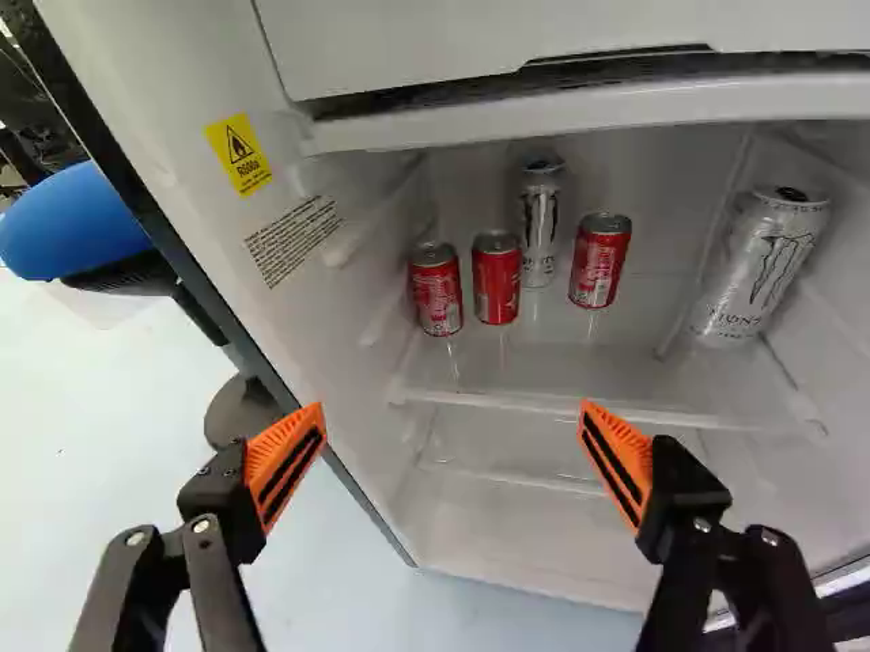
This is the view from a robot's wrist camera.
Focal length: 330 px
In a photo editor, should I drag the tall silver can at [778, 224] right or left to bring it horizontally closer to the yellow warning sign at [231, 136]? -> left
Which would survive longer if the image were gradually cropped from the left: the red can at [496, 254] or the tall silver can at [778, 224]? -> the tall silver can
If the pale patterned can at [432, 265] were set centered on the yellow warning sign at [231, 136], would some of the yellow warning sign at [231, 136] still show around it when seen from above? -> no
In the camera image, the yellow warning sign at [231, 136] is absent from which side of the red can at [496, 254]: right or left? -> right
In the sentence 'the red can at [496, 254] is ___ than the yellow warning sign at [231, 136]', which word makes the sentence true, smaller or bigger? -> bigger
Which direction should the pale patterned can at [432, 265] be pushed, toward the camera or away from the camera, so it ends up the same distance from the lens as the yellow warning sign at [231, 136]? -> toward the camera
